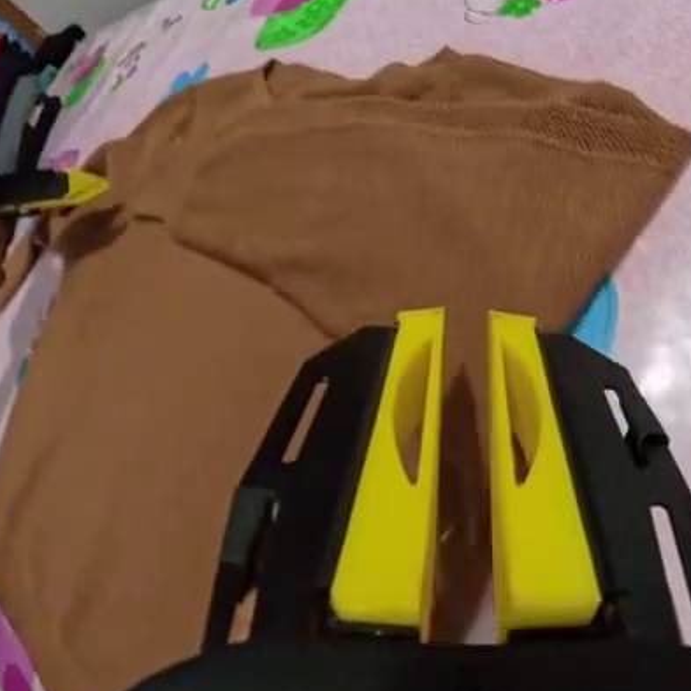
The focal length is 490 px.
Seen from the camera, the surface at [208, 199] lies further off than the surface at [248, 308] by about 6 cm.
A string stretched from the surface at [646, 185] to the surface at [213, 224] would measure 27 cm.
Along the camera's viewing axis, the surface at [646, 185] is 18 cm out.
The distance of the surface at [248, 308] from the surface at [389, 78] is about 17 cm.
